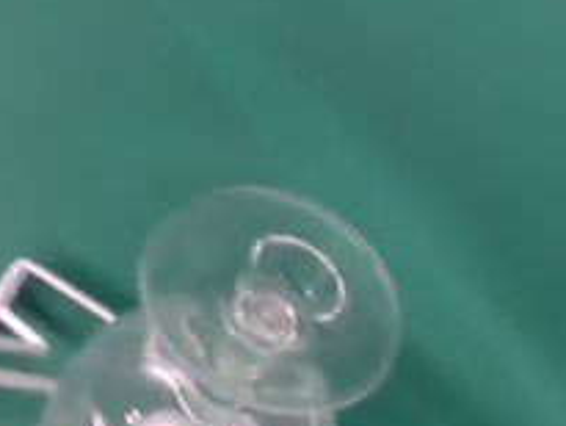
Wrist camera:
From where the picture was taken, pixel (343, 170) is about 50 cm away.
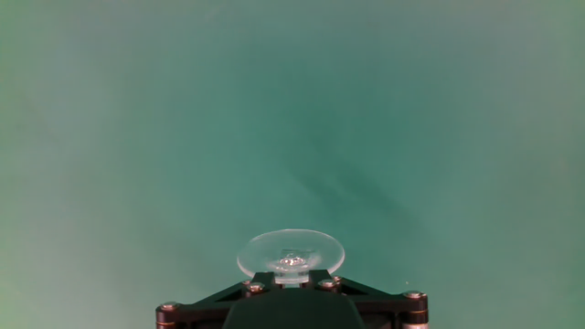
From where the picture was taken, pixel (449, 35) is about 29 cm away.
